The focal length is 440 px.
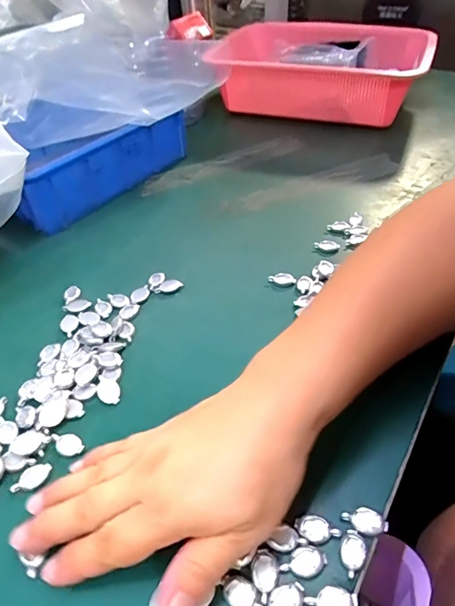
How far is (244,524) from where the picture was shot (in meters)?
0.20

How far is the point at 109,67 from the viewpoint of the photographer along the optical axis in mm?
587

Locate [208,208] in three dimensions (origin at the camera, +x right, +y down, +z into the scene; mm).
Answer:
(-20, -102, 480)

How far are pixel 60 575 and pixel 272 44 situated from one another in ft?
2.43

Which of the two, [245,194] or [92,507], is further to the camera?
[245,194]

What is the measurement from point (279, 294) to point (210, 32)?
0.51 meters

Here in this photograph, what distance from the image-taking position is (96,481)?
0.768ft

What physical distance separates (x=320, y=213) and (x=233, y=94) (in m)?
0.27

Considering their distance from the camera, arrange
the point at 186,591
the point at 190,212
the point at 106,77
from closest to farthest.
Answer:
the point at 186,591, the point at 190,212, the point at 106,77

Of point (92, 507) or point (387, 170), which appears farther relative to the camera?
point (387, 170)

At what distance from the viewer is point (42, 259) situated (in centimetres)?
42.4

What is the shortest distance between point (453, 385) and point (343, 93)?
1.417ft

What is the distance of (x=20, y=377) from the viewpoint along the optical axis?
0.32 meters

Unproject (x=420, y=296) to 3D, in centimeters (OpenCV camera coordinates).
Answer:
(11.0, -0.4, 25.1)

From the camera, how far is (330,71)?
1.802ft

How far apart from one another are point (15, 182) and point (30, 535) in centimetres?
24.0

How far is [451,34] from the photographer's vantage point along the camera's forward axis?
710mm

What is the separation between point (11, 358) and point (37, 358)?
0.072 feet

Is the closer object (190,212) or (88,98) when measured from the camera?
(190,212)

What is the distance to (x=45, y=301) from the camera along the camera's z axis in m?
0.38

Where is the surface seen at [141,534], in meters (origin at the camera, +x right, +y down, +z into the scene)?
(-0.039, 0.106, 0.203)

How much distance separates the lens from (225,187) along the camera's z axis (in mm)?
504

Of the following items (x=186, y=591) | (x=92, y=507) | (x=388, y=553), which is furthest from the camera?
(x=388, y=553)
